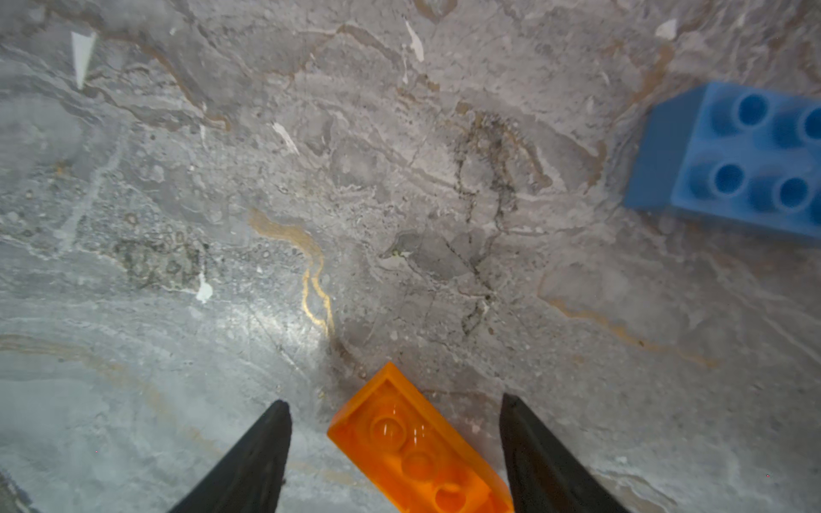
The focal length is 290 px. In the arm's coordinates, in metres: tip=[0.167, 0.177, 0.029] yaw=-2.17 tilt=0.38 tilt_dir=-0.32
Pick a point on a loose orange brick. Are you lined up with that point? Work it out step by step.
Loose orange brick: at (413, 448)
Spot straight below the gripper: (389, 401)
Gap right in the picture ≈ 0.009 m
Gap up in the picture ≈ -0.017 m
Picture right, in the arm's axes = (cos(yaw), sin(yaw)) = (cos(-2.17), sin(-2.17)) = (-0.564, -0.826)
Picture up, in the arm's axes = (-sin(yaw), cos(yaw)) = (0.826, -0.564)
Move = gap right · picture right + gap up · picture up = 0.009 · (-0.564, -0.826) + (-0.017) · (0.826, -0.564) = (-0.019, 0.002) m
Goal = tip + move = (0.167, 0.177) + (-0.019, 0.002) = (0.148, 0.179) m
Length of the move = √((-0.019)² + 0.002²) = 0.019 m
Lined up (within 0.02 m)? 0.019 < 0.02, so yes
